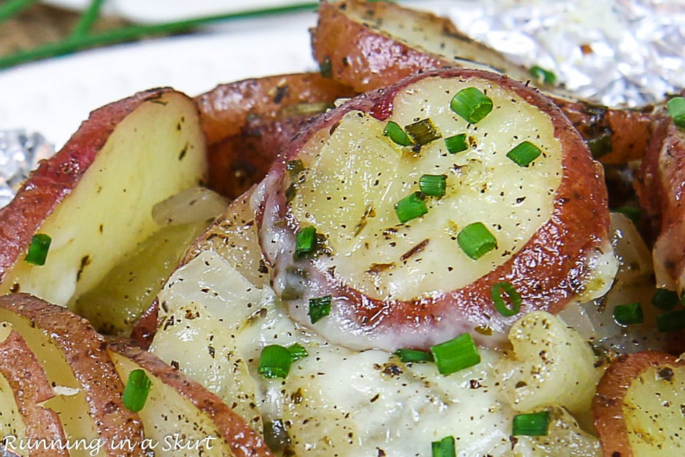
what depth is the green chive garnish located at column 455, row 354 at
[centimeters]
Approximately 15.4 cm.
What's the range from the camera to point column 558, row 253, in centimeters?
It's roughly 15.5 cm from the lens.
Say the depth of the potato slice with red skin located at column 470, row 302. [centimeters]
About 15.5 cm from the camera.
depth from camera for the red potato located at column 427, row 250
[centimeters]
15.9 cm from the camera.
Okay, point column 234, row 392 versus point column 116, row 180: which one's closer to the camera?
Looks like point column 234, row 392.
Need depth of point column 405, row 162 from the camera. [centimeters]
Its depth is about 16.7 cm.
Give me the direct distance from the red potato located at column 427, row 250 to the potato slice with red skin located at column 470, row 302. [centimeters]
About 0.9 cm apart.
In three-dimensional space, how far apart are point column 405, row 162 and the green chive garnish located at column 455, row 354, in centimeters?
I get 2.9 cm.
